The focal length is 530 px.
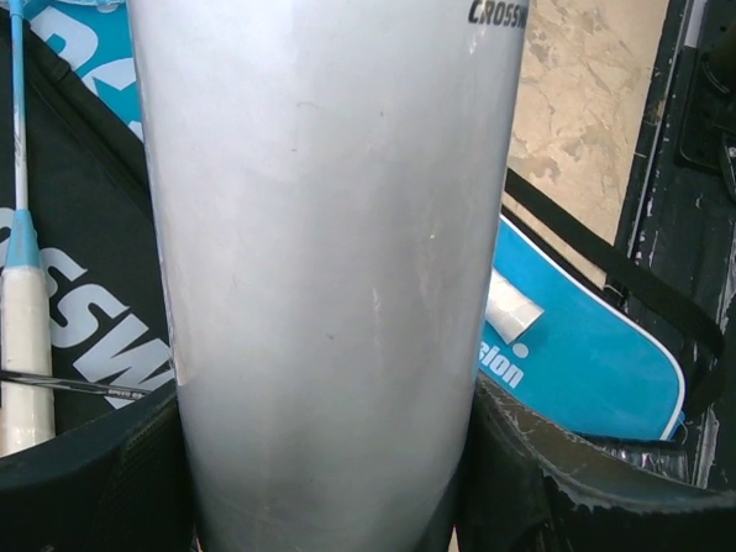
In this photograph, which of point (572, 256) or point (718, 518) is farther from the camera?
point (572, 256)

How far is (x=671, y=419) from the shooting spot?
0.306 meters

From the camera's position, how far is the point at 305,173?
6.4 cm

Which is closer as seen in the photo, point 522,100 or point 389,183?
point 389,183

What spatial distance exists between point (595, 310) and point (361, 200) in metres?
0.313

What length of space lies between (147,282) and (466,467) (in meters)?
0.300

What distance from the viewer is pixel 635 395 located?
315 mm

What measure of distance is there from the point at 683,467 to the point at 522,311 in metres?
0.116

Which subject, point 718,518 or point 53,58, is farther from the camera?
point 53,58

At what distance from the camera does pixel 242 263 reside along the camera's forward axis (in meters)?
0.071

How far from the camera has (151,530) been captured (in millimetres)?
93

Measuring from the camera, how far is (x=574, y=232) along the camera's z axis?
1.257 ft

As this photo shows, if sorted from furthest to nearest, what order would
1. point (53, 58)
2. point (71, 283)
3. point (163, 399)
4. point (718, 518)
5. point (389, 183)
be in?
point (53, 58) → point (71, 283) → point (163, 399) → point (389, 183) → point (718, 518)

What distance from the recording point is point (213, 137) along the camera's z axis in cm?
6.5

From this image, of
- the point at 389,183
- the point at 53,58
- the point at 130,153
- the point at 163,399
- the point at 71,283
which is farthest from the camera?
the point at 53,58

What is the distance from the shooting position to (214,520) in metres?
0.098

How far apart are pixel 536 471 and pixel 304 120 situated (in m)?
0.060

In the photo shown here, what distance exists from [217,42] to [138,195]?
0.349 m

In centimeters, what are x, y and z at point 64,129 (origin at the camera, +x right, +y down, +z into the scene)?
(-22.7, -11.0, 39.7)

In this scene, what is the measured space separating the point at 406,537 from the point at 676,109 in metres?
0.452

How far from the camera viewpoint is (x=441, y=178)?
6.9 centimetres

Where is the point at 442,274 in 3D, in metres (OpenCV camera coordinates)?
(0.011, 0.000, 0.075)

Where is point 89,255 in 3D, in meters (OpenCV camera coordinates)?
(-0.192, -0.014, 0.364)
